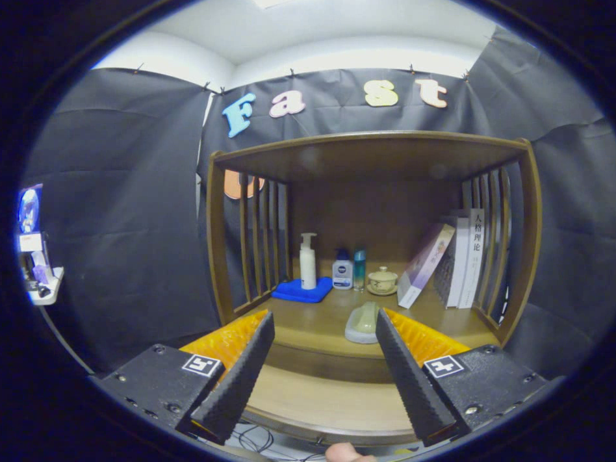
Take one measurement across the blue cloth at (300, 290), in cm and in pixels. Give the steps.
Physical size ~ 16.9 cm
Opposite edges: (272, 293), (332, 288)
Apparent size = sqrt((332 - 272)**2 + (293 - 288)**2) = 60 px
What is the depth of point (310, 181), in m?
0.618
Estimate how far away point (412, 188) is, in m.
0.567
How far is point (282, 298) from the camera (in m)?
0.522
